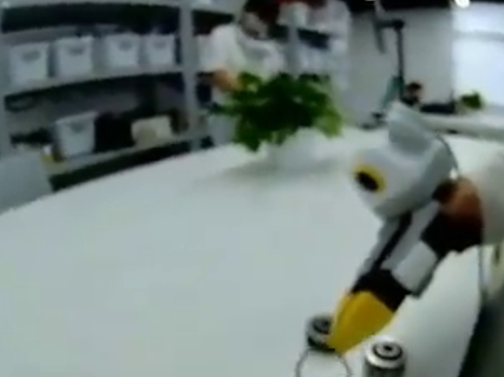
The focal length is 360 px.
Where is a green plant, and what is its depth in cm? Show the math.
Pixel: (272, 109)
Opposite edges: (229, 115), (330, 98)
Apparent size = √((330 − 229)² + (115 − 98)²) = 102 px
True size ≈ 28.5 cm
Depth = focal length × true size / apparent size = 360 × 28.5 / 102 = 100.6 cm
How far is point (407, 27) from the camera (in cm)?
454.3
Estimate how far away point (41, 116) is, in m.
2.187
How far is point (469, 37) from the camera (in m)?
4.001
